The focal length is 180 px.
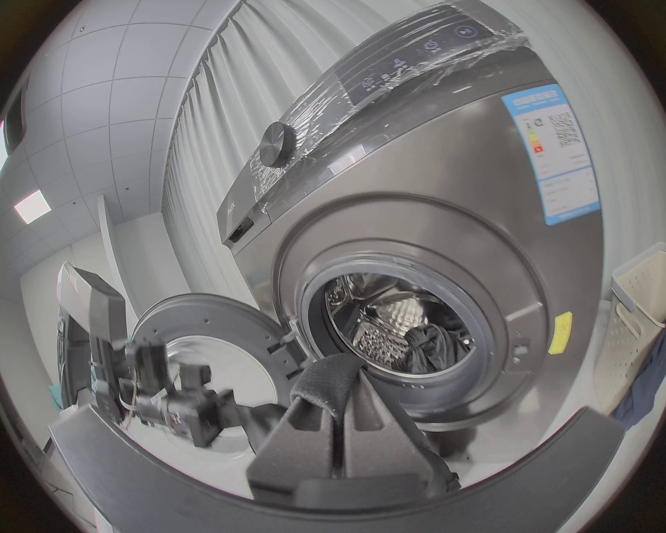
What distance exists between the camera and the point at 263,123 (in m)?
0.785

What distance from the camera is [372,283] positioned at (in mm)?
574

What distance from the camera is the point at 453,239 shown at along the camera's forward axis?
0.490 ft

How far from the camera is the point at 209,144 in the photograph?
1.131 metres

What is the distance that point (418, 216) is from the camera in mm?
159

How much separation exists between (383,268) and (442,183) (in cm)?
10.6

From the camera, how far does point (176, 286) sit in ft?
9.494

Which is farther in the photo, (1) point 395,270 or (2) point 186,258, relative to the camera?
(2) point 186,258

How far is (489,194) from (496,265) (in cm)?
6.7

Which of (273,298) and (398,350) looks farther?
(398,350)

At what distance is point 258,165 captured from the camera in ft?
0.787

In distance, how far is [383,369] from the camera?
14.82 inches

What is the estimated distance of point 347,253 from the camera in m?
0.227

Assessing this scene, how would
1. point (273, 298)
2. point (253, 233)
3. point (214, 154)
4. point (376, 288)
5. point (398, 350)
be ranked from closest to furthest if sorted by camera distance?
point (253, 233) → point (273, 298) → point (398, 350) → point (376, 288) → point (214, 154)

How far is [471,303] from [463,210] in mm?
95

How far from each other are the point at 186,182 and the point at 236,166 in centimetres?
126.5

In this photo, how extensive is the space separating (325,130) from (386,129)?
0.063m

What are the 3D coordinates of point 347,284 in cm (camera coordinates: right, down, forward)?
(5.0, 6.4, 64.0)

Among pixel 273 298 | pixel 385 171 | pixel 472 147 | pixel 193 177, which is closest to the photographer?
pixel 472 147

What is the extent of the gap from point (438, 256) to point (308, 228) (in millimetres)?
165

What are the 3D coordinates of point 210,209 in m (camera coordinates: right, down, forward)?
(-1.144, -0.523, 1.429)

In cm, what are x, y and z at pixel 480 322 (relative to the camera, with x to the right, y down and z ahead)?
(15.6, 6.0, 15.4)

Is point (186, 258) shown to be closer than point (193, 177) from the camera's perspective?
No
